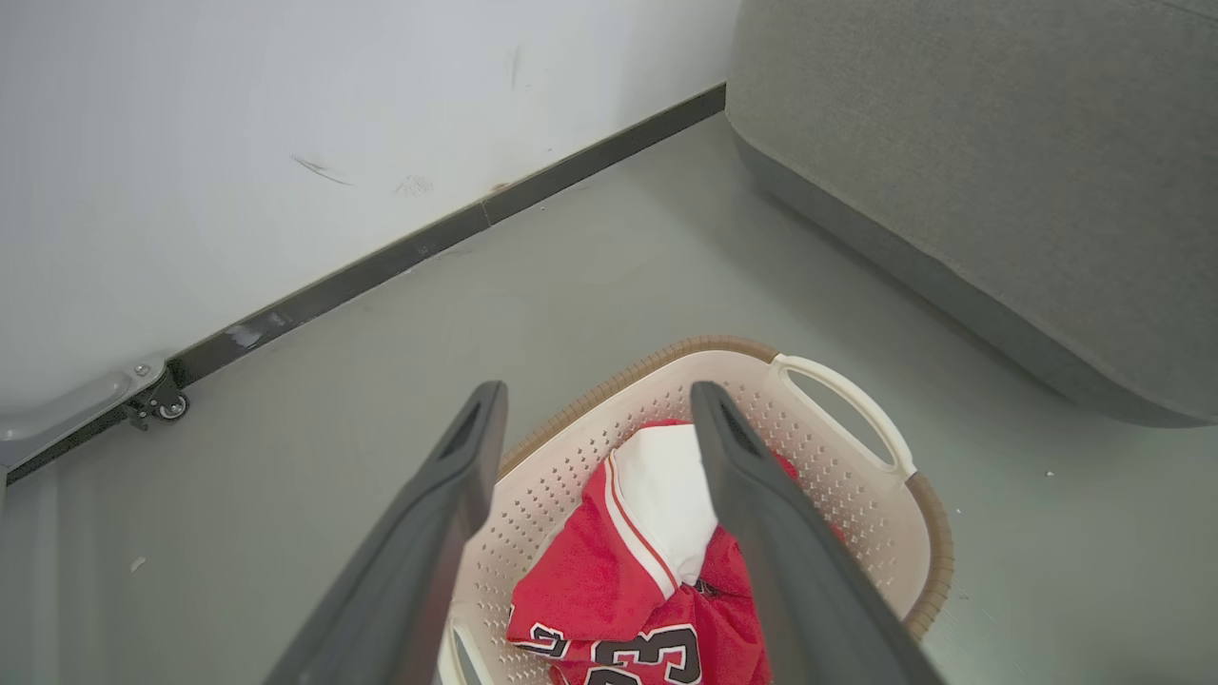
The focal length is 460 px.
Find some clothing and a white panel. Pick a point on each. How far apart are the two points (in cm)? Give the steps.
Clothing: pixel (609, 571), depth ≈ 33.3 cm
White panel: pixel (666, 496), depth ≈ 34.9 cm
Offset in the image plane ≈ 6.6 cm
Depth offset = 34.9 - 33.3 = 1.6 cm
Distance = √(offset in the image plane² + depth offset²) = √(6.6² + 1.6²) = 6.8 cm
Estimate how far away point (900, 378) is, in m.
0.508
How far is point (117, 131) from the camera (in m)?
0.411
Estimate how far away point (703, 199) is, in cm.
70.0
